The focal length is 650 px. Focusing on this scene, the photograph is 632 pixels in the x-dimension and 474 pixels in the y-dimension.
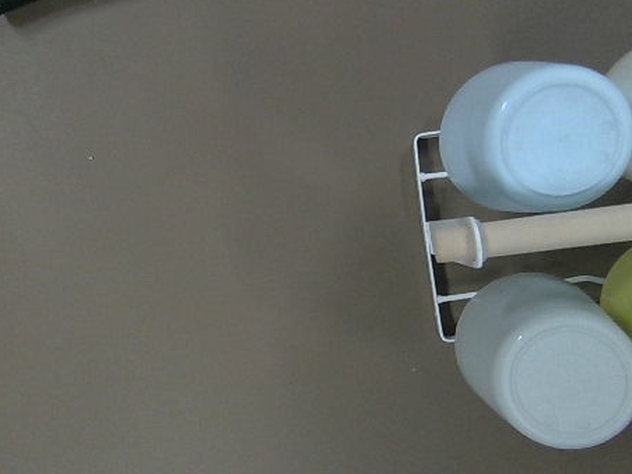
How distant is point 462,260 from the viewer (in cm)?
25.1

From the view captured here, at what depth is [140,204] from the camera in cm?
43.5

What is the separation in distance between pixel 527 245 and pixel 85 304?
0.306 metres

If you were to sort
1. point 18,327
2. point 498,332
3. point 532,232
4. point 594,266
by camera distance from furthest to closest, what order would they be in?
point 18,327, point 594,266, point 498,332, point 532,232

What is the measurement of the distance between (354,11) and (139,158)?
0.559 feet

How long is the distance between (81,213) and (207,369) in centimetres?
13.7

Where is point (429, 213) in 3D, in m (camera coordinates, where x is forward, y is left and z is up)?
(0.420, -0.072, 0.015)

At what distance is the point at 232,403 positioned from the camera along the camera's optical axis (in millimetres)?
428

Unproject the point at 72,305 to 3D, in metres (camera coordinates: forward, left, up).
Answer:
(0.437, 0.168, -0.047)

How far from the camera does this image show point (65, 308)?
0.437m

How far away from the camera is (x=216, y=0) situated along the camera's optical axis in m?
0.433

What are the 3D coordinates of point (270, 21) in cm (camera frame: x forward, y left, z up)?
(43.0, 3.0, 14.0)

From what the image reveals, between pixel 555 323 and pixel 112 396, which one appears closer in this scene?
pixel 555 323

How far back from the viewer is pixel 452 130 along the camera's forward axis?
0.315 meters

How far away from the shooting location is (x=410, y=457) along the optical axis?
1.373 feet

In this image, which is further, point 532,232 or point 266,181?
point 266,181

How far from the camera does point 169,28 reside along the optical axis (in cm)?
43.5

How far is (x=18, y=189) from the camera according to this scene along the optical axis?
0.441 metres

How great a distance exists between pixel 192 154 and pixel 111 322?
0.127 m

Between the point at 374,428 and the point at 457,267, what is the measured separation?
117 millimetres

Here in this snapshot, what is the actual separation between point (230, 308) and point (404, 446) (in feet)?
0.475

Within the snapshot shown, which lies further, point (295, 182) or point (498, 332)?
point (295, 182)

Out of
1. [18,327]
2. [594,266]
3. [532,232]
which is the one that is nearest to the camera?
[532,232]
